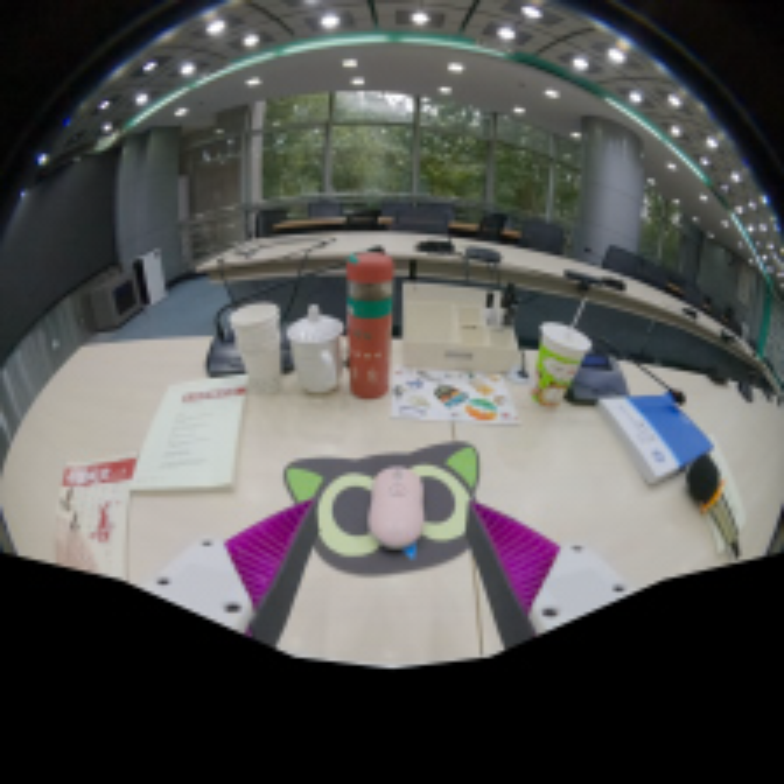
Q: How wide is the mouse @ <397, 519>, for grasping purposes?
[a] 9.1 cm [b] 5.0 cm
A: [b]
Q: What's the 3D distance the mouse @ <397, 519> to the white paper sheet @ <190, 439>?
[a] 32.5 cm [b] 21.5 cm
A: [a]
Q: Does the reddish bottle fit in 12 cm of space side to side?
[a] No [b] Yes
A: [b]
